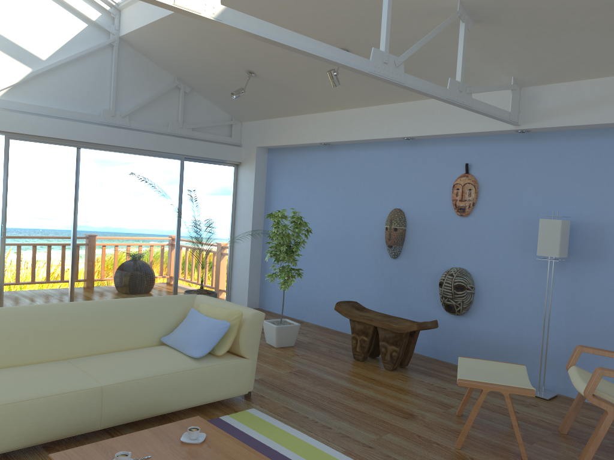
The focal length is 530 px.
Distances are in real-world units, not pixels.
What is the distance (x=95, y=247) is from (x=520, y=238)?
14.9 ft

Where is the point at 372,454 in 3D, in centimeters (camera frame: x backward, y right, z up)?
(-312, 38, -132)

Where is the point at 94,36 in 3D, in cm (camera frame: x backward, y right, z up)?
(-596, -238, 217)

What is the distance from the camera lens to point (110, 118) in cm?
610

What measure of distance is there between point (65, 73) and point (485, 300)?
4.96 m

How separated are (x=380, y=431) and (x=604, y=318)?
2.10 metres

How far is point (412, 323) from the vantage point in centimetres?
480

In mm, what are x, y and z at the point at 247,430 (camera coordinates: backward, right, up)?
(-3306, -371, -1247)

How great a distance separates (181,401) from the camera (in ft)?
11.1

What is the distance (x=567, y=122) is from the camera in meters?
4.23

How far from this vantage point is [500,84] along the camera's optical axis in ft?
15.0

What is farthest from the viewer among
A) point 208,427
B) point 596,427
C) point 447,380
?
point 447,380

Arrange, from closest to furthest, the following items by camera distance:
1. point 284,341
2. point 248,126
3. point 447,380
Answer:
point 447,380, point 284,341, point 248,126

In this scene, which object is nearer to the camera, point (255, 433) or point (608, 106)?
point (255, 433)

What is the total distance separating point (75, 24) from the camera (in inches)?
229

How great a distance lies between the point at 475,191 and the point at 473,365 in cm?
189

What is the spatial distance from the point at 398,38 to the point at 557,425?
321 centimetres

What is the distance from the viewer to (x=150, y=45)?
6.05m

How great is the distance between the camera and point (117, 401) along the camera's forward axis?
3.10 meters

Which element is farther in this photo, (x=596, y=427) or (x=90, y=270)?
(x=90, y=270)

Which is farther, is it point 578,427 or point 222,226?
point 222,226

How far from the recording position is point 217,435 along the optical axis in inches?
108

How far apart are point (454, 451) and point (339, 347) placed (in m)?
2.37
